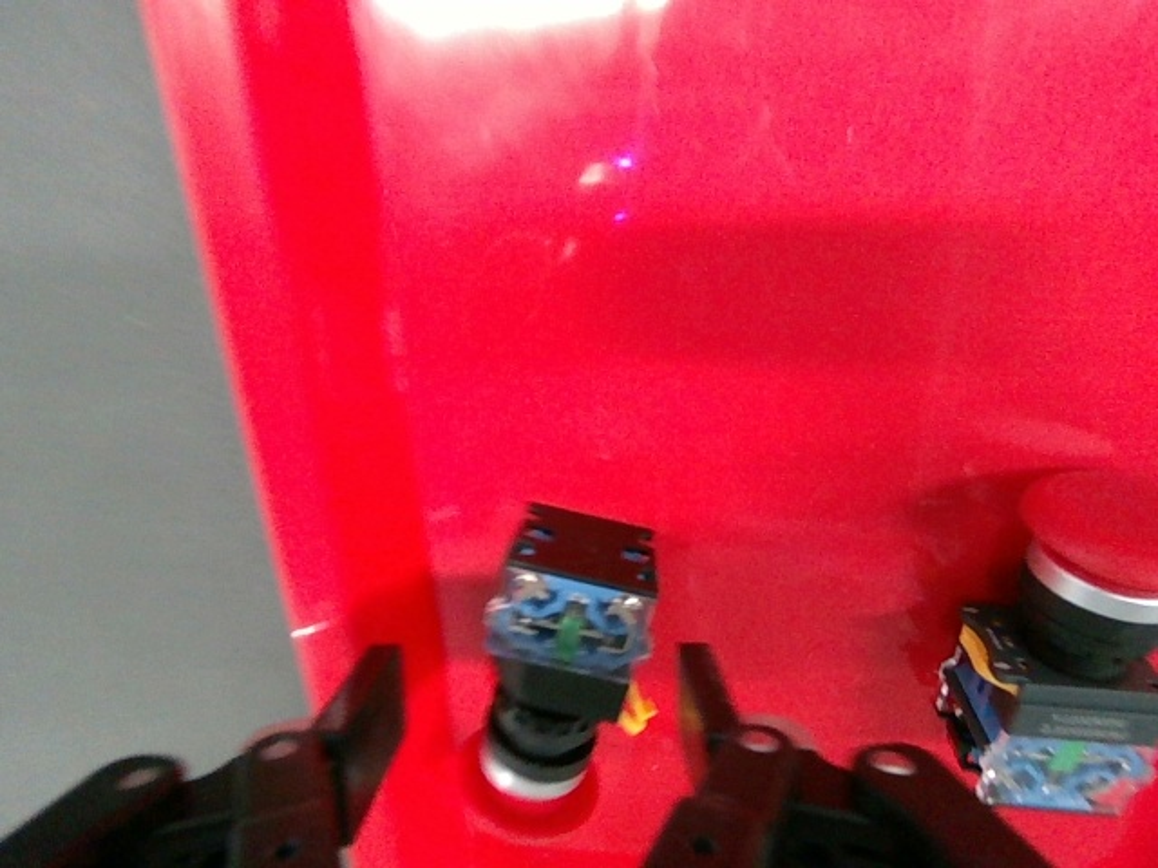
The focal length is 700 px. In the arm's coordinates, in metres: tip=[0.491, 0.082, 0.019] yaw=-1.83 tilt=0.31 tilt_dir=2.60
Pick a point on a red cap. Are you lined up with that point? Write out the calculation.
Red cap: at (1091, 516)
Spot straight below the gripper: (540, 706)
Gap right in the picture: about 0.119 m
Gap up in the picture: about 0.047 m
Picture right, in the arm's axes = (cos(yaw), sin(yaw)) = (cos(-1.83), sin(-1.83)) = (-0.256, -0.967)
Picture up, in the arm's axes = (-sin(yaw), cos(yaw)) = (0.967, -0.256)
Move = gap right * picture right + gap up * picture up = 0.119 * (-0.256, -0.967) + 0.047 * (0.967, -0.256) = (0.015, -0.127) m
Target = tip + move = (0.491, 0.082) + (0.015, -0.127) = (0.506, -0.045) m
Length of the move = sqrt(0.015^2 + (-0.127)^2) = 0.128 m
Lined up (within 0.02 m)? 0.128 >= 0.02, so no
